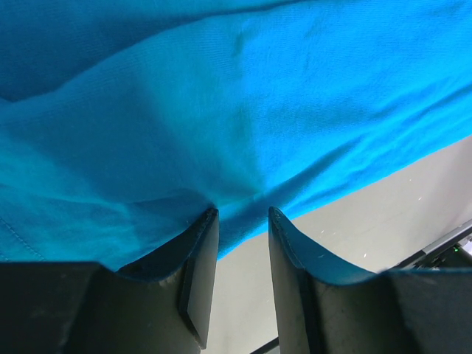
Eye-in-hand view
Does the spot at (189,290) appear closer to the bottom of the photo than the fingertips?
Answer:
Yes.
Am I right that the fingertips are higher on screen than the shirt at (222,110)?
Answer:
No.
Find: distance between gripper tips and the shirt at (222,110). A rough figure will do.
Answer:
2 in.
